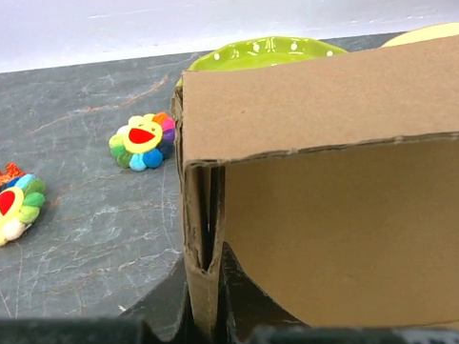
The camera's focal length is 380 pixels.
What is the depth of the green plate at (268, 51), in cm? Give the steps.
Real size ≈ 15.1 cm
Opposite edges: (192, 64), (323, 42)
Size in the image = √((323 - 192)² + (64 - 42)²) = 133 px
Depth = focal length · real size / size in the image = 380 · 15.1 / 133 = 43.1 cm
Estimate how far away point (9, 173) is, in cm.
36.8
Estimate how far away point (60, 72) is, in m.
0.512
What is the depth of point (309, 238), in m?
0.161
